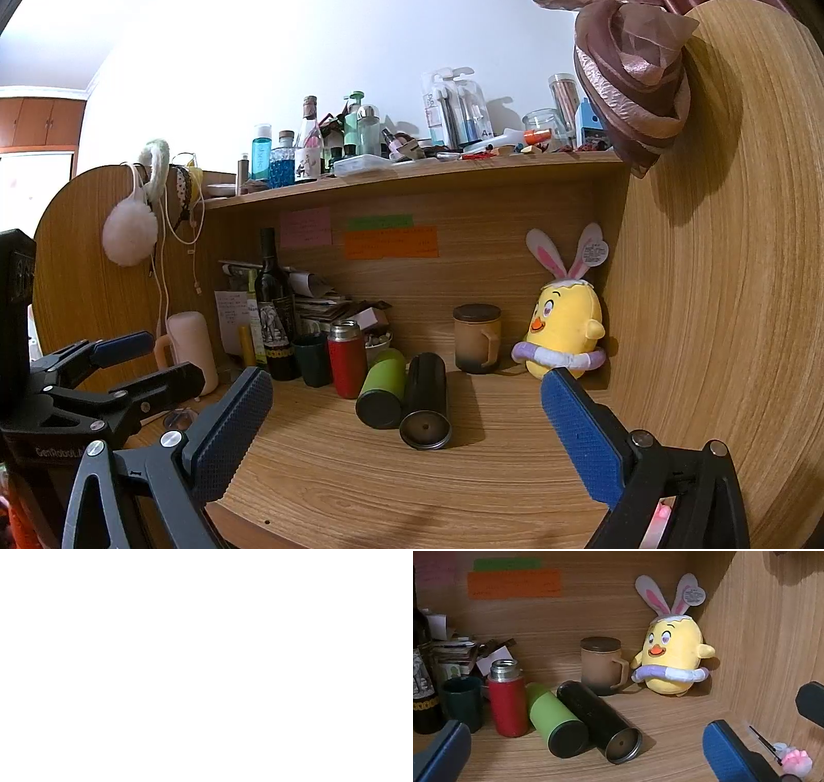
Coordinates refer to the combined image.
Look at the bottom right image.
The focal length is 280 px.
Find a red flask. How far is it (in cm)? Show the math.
Position in the image: (508, 697)
Opposite edges: (489, 700), (526, 695)
Apparent size = √((526 − 489)² + (700 − 695)²) = 37 px
Real size ≈ 6.1 cm
Distance from the camera = focal length × real size ÷ apparent size = 280 × 6.1 ÷ 37 = 46.2 cm
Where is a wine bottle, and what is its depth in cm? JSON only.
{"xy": [413, 645], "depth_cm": 38.8}
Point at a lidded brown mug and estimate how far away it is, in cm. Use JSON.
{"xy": [604, 666], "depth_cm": 58.6}
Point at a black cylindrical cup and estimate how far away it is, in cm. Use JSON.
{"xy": [599, 721], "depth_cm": 41.3}
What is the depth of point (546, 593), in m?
0.61
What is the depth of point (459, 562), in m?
0.55
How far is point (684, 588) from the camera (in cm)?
62.8
